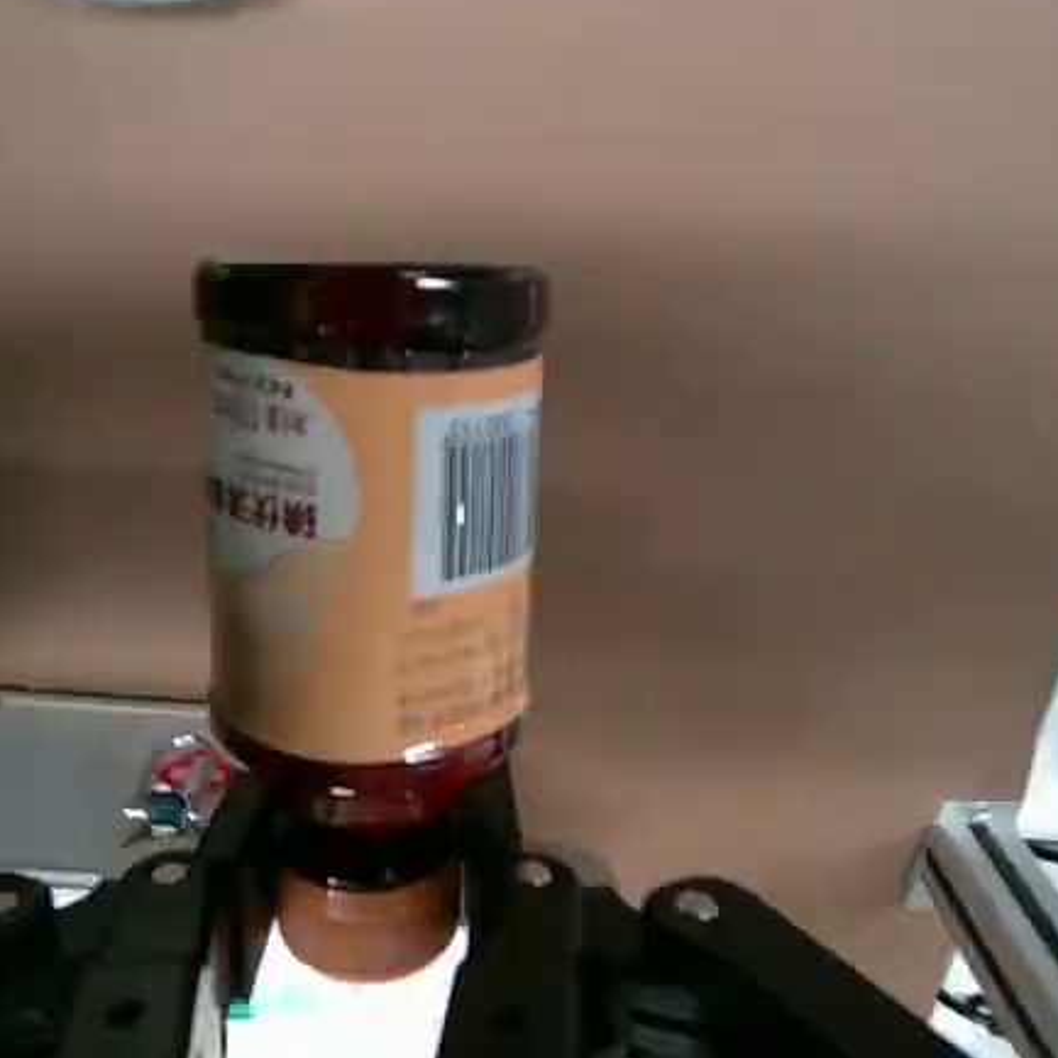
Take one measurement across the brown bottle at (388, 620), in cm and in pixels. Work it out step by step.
Real size ≈ 3.9 cm
Endpoints: (213, 620), (526, 620)
Size in pixels = 526 − 213 = 313 px
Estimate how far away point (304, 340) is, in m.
0.101
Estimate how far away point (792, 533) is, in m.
0.414
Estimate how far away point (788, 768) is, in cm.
47.0
